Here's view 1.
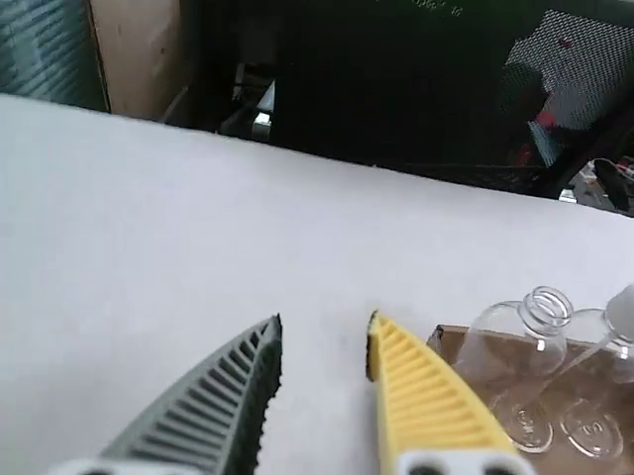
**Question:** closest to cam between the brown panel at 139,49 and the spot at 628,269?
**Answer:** the spot at 628,269

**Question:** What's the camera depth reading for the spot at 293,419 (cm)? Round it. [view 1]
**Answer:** 25 cm

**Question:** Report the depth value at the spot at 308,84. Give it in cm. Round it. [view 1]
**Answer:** 58 cm

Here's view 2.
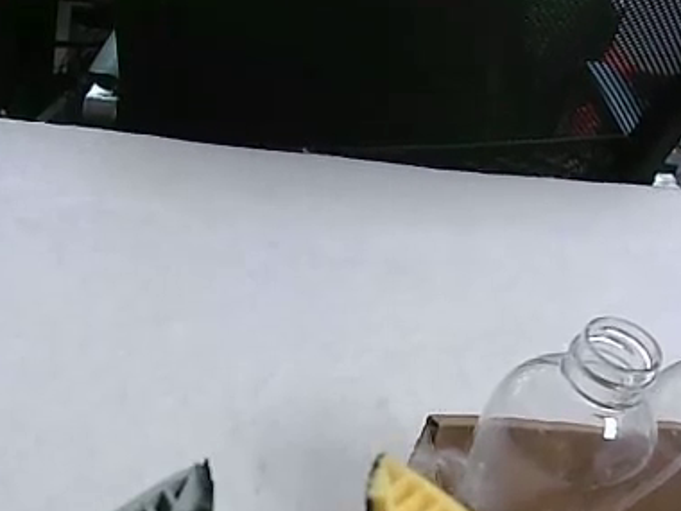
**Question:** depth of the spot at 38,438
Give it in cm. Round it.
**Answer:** 27 cm

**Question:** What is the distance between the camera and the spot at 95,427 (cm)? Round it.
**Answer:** 28 cm

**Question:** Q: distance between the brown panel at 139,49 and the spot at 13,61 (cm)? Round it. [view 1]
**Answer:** 28 cm

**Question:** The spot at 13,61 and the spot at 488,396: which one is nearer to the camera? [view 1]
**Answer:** the spot at 488,396

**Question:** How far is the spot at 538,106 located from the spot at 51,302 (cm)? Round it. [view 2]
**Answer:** 42 cm

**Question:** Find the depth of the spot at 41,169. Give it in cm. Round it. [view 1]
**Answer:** 36 cm

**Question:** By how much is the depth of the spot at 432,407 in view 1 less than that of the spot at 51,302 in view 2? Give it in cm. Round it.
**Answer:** 23 cm

